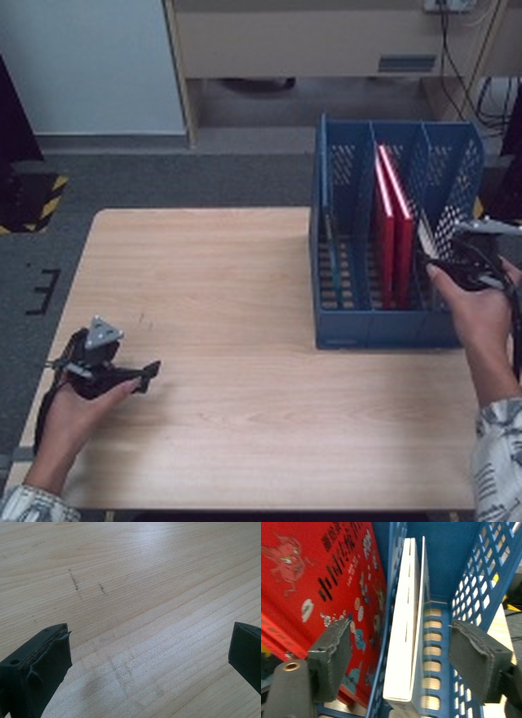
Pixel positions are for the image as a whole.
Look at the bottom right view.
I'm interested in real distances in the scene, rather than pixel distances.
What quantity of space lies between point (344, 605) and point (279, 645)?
5.1 centimetres

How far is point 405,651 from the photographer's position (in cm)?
11.4

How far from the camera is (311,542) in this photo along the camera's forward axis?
0.094m

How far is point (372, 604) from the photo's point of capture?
201 millimetres

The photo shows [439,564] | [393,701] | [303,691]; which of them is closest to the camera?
[303,691]

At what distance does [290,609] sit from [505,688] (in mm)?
95

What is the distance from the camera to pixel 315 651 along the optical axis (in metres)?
0.064

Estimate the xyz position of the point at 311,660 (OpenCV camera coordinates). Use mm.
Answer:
(-30, 15, 64)

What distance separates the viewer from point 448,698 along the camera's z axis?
216mm

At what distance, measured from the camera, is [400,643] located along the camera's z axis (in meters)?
0.118

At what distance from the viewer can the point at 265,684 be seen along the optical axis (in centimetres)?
18.2

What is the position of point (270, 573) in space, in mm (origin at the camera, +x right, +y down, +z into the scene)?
(-49, -19, 69)

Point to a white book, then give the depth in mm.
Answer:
(406,632), 124 mm

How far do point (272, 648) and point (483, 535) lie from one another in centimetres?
22.0

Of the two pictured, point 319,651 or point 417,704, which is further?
point 417,704

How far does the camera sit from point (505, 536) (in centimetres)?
13.9

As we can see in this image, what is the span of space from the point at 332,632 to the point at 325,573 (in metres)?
0.047

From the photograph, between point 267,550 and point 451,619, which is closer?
point 267,550
